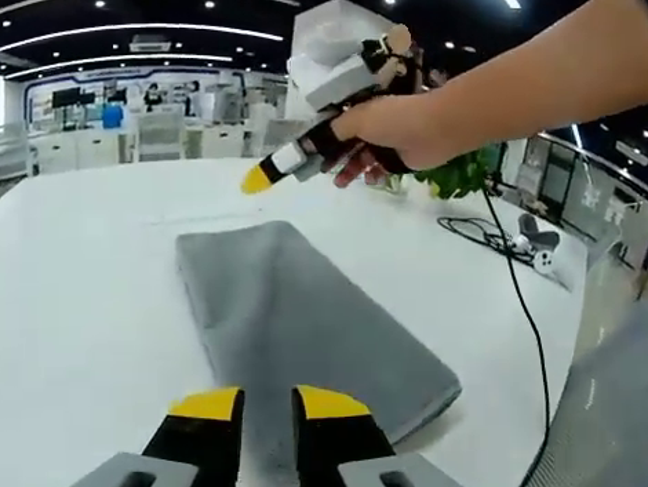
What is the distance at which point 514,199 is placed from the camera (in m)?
2.969

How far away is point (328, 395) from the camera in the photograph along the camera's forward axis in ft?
0.316

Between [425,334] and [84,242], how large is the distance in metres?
0.500

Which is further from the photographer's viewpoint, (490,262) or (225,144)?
(225,144)

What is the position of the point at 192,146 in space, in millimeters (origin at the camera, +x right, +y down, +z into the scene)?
(-1276, -979, 2592)

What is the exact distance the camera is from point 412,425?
17.2cm

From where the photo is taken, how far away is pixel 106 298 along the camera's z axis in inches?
9.94

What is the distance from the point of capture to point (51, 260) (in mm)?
279

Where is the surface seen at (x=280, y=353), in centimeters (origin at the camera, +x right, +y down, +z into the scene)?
(-3.6, 9.5, 23.9)

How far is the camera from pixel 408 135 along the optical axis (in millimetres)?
219

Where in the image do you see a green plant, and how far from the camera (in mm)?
[462, 175], 725 mm

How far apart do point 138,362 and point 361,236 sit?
1.429 feet

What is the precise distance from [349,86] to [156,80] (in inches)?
258.46

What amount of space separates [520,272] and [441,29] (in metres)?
4.417

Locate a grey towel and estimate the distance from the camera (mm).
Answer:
(310, 320), 282 mm

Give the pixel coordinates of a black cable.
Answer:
(539, 338)

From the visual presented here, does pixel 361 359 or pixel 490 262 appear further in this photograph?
pixel 490 262

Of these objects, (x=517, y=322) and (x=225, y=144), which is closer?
(x=517, y=322)

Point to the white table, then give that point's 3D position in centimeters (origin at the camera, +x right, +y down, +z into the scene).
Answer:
[42,308], at (-30.3, 6.8, 20.1)

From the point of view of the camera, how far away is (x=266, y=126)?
2833 mm

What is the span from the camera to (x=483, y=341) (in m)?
0.318
